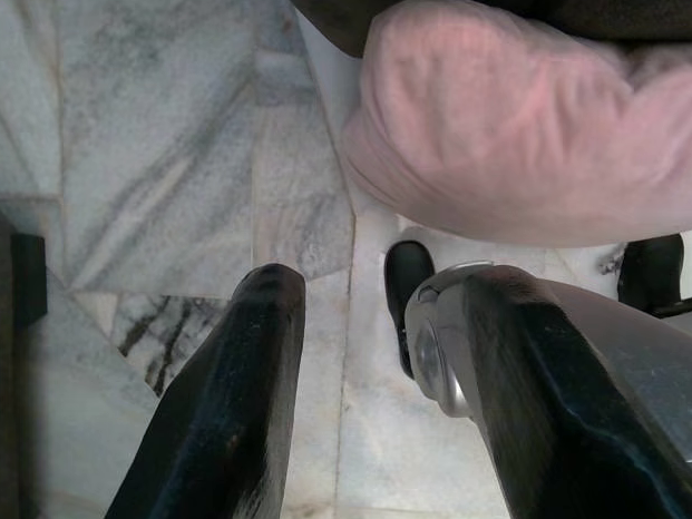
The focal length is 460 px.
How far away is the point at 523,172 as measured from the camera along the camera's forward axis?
0.32 meters

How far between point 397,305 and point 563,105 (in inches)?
14.37

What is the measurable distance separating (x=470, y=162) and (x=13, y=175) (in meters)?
0.69

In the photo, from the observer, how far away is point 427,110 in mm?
294

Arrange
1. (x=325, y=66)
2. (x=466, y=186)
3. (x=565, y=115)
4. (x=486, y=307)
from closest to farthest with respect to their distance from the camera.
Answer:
(x=486, y=307), (x=565, y=115), (x=466, y=186), (x=325, y=66)

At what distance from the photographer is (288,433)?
0.265 ft

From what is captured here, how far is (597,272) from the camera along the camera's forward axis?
612mm

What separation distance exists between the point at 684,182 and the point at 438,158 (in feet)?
0.58

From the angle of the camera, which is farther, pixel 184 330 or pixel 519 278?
pixel 184 330

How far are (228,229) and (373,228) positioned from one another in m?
0.21

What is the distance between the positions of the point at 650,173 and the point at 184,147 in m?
0.57

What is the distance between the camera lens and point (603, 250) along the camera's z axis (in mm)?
607

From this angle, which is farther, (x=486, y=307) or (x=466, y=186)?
(x=466, y=186)

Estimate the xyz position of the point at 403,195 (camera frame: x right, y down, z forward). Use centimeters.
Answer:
(5.4, -6.0, 41.3)

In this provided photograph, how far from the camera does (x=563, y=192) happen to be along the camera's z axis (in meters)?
0.33

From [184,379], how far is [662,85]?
1.133 ft

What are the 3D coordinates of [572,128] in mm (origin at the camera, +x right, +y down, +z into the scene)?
(152, -88, 294)

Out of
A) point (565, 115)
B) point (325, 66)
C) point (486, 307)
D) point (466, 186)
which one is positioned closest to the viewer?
point (486, 307)

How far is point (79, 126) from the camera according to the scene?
654mm

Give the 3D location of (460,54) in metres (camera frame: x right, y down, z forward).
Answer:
(0.070, -0.126, 0.269)

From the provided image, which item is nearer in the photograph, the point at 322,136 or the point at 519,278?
the point at 519,278

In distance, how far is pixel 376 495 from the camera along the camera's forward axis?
26.35 inches

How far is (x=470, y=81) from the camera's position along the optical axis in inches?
10.93
